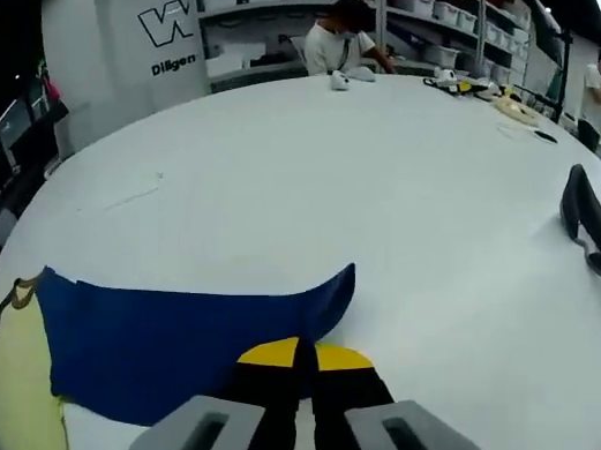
Question: Let me know the depth of the person located at (339, 45). Reply in plain English.
Answer: From the viewpoint of this photo, the person located at (339, 45) is 109 cm away.

Question: How far from the camera would you say the big white table located at (380, 195) is? Reply in plain English.
Answer: The big white table located at (380, 195) has a depth from the camera of 26 cm.

Question: distance between the big white table located at (380, 195) and the person located at (339, 45)? Reply in plain English.
Answer: The distance from the big white table located at (380, 195) to the person located at (339, 45) is 130 cm.

Question: distance from camera to the surface at (435, 141)? Reply in plain English.
Answer: The distance between the camera and the surface at (435, 141) comes out to 35 cm.

Question: Which of the surface at (128, 164) and the surface at (444, 149) is at the greater distance from the camera? Reply in plain English.
Answer: Of the surface at (128, 164) and the surface at (444, 149), the one with the larger depth is the surface at (128, 164).

Question: Tell me the distance from the viewpoint to the surface at (488, 253). Reply in plain English.
Answer: The surface at (488, 253) lies at roughly 18 cm from the camera.

